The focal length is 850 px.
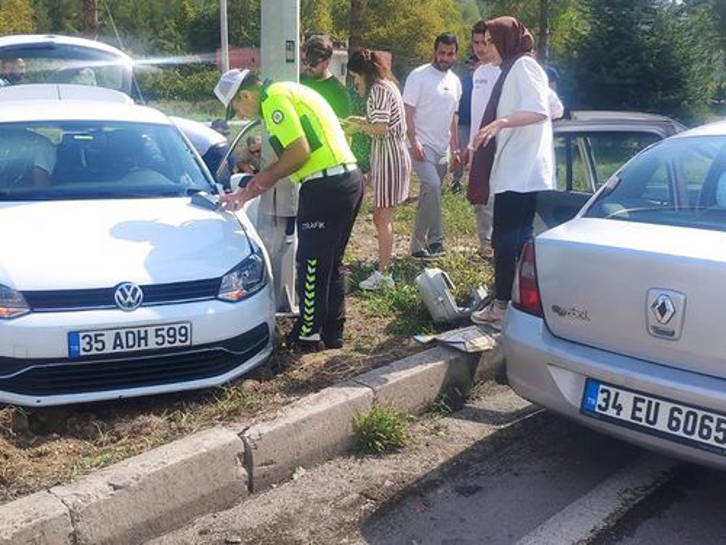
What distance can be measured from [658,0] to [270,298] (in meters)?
16.4

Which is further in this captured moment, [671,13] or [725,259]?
[671,13]

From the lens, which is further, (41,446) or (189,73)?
(189,73)

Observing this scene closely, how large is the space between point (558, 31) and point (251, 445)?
34.2 meters

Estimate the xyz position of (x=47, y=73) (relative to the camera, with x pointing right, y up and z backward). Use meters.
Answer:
(-3.03, 1.91, -8.05)

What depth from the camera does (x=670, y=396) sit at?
3167mm

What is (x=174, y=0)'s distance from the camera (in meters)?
62.3

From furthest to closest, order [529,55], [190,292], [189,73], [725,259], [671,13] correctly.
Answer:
[189,73], [671,13], [529,55], [190,292], [725,259]

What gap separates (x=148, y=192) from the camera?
487 centimetres

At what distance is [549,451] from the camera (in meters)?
3.95

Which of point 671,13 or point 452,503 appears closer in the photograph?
point 452,503

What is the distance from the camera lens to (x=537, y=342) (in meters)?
3.63

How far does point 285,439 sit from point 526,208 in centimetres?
215

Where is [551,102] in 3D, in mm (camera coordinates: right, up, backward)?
(1154, 1044, -5257)

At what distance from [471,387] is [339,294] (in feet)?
2.95

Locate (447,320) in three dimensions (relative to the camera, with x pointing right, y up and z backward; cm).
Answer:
(52, -29, -522)

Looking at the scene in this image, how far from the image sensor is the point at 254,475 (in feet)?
11.7

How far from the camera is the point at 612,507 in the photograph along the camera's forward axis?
342 cm

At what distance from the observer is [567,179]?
20.3 feet

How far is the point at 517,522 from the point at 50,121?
362cm

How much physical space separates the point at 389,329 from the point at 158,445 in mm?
1982

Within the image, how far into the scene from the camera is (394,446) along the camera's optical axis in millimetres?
3930

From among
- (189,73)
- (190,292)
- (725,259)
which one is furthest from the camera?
(189,73)
